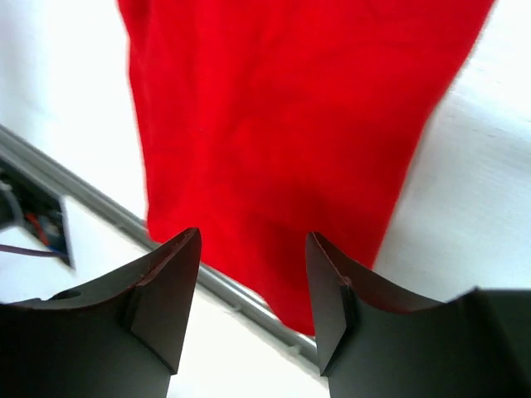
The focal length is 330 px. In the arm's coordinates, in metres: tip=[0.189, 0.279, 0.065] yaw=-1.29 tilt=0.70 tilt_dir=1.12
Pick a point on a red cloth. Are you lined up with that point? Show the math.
Red cloth: at (283, 109)
Going straight down, the gripper lands at: (297, 204)
Offset right in the picture ≈ -0.011 m
Offset up in the picture ≈ 0.051 m
Picture right, in the arm's axes = (cos(yaw), sin(yaw)) = (cos(-1.29), sin(-1.29)) = (0.277, -0.961)
Picture up, in the arm's axes = (-sin(yaw), cos(yaw)) = (0.961, 0.277)
Move = offset right * picture right + offset up * picture up = -0.011 * (0.277, -0.961) + 0.051 * (0.961, 0.277) = (0.046, 0.025) m
Goal = tip + move = (0.189, 0.279) + (0.046, 0.025) = (0.235, 0.304) m
Distance to move = sqrt(0.046^2 + 0.025^2) = 0.052 m
Lined up (within 0.02 m)? 0.052 >= 0.02, so no
